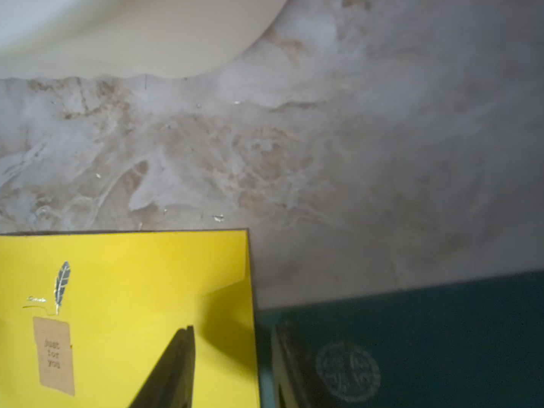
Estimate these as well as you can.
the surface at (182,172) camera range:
9.4cm
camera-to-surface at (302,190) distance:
8.8cm
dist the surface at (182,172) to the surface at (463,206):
9.0cm
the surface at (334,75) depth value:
8.0cm
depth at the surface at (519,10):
7.2cm
